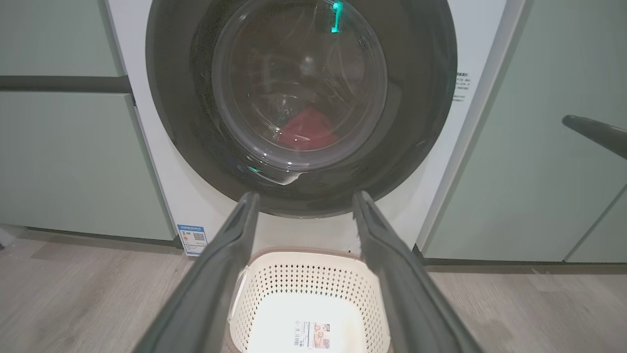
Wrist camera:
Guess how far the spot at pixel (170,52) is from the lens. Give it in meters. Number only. 0.358
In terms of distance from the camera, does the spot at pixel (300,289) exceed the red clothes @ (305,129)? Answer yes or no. Yes
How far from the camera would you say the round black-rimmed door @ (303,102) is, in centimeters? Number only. 44.4
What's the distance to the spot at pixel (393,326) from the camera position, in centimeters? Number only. 6.3
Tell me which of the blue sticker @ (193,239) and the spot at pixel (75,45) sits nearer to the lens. spot at pixel (75,45)
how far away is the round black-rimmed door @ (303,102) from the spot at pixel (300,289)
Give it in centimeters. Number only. 44.3
